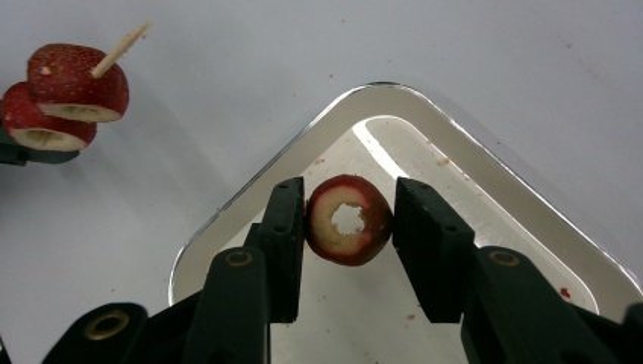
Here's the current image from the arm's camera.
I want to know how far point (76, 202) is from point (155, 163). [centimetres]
5.8 cm
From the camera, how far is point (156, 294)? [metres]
0.174 m
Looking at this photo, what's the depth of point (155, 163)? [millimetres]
189 mm
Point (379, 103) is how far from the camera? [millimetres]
154 mm
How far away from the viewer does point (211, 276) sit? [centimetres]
6.3 cm
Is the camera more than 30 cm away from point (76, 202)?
No
